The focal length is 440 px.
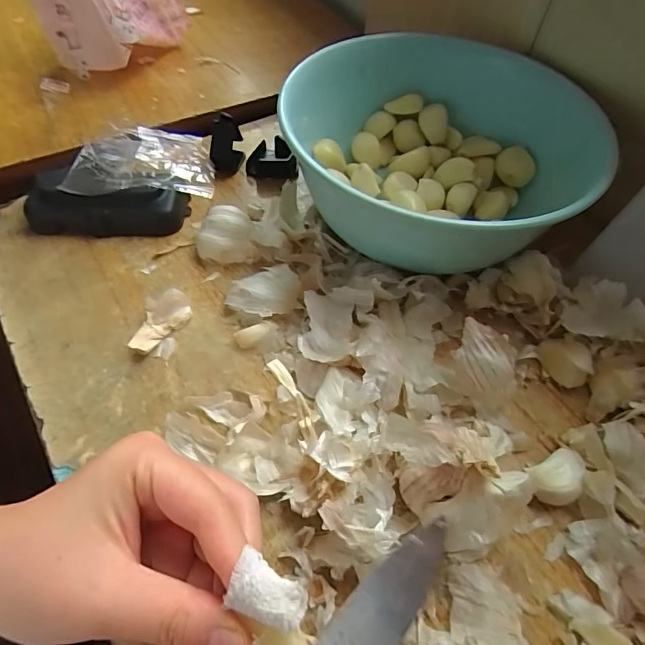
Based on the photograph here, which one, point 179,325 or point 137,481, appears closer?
point 137,481

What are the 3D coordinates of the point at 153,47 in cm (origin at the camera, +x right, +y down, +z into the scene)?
(-13.7, -22.3, 36.0)

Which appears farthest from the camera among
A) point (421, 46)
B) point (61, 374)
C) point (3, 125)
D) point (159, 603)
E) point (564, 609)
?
point (3, 125)

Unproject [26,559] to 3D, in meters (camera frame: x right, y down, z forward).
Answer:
(-0.101, 0.081, 0.151)

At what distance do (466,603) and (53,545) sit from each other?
0.167 metres

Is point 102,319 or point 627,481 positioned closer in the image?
point 627,481

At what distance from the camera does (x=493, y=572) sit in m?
0.200

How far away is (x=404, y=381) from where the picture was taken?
236 mm

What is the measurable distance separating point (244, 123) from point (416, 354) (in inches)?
9.39

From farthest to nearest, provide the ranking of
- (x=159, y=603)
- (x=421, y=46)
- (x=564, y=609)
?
(x=421, y=46), (x=564, y=609), (x=159, y=603)

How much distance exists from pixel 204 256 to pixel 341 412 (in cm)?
13.9

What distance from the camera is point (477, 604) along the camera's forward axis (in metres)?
0.193

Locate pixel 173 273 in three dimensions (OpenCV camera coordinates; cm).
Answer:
(-9.6, -3.2, 28.6)

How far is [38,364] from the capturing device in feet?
0.811

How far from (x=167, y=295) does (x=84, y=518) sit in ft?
0.439

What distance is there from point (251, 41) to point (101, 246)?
23.2 centimetres

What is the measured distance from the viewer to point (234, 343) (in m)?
0.260

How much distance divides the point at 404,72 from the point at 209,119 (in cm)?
15.3

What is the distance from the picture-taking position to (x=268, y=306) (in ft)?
0.855

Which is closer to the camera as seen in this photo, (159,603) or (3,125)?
(159,603)

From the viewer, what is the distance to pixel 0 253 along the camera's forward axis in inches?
11.16

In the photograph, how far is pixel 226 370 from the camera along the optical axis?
252 millimetres

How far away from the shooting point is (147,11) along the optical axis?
339mm
